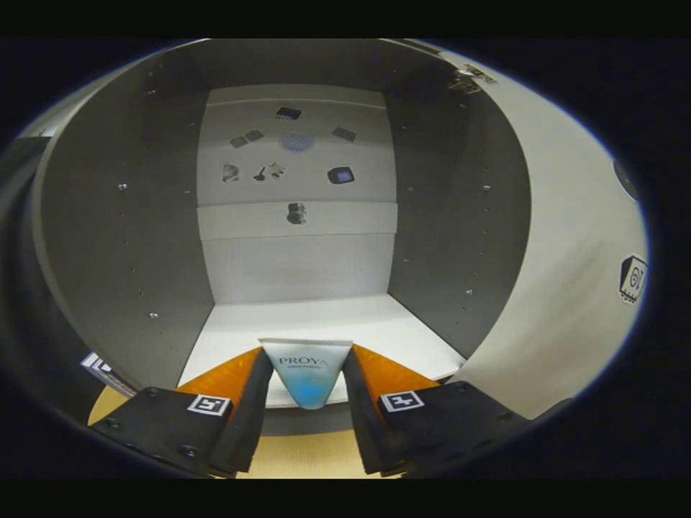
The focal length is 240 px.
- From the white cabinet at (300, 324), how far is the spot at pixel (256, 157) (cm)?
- 33.1cm
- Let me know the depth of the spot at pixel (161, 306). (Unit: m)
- 0.201m
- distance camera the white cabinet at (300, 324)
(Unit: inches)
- 13.8in
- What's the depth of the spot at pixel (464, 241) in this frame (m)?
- 0.269m
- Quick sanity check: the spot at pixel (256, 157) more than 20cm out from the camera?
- Yes
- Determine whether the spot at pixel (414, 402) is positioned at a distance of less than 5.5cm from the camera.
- No
